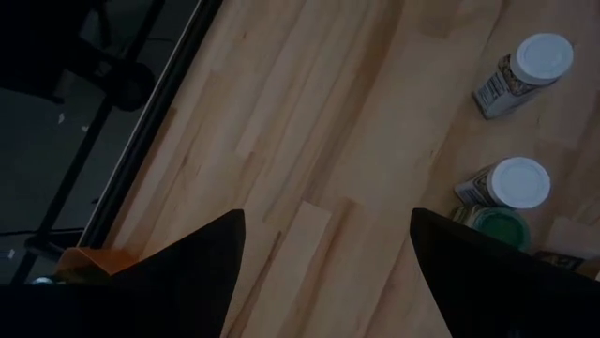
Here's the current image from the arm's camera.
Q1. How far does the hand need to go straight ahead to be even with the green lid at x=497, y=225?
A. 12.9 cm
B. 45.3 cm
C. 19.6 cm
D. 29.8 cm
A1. A

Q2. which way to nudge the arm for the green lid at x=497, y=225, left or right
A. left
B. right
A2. B

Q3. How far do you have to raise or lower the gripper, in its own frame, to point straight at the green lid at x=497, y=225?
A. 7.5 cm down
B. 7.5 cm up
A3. A

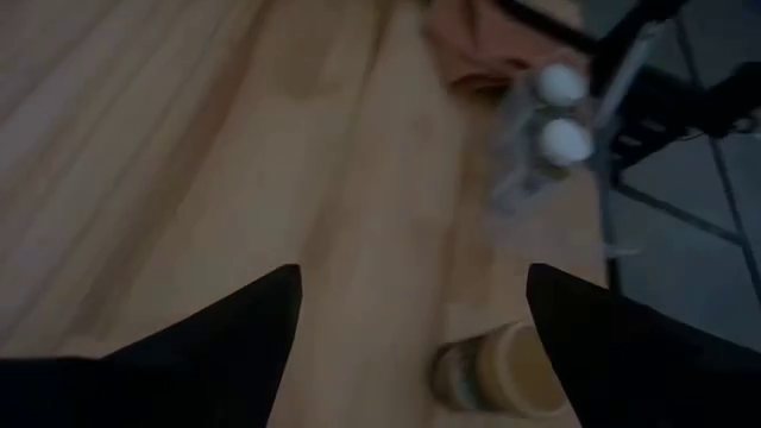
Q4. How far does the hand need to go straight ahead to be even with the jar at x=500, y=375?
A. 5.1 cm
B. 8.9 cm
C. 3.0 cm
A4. B

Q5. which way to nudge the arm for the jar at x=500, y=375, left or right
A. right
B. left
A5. A

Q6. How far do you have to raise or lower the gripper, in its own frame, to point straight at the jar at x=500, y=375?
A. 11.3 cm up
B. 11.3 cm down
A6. B

